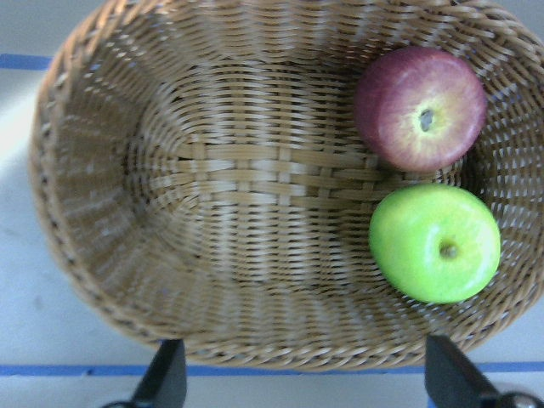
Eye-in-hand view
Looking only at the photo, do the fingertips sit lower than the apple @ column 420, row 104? Yes.
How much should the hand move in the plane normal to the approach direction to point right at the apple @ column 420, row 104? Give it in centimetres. Move the gripper 7.1 centimetres right and 10.7 centimetres up.
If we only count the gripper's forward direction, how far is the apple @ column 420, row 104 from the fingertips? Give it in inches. Roughly 3.0 inches.
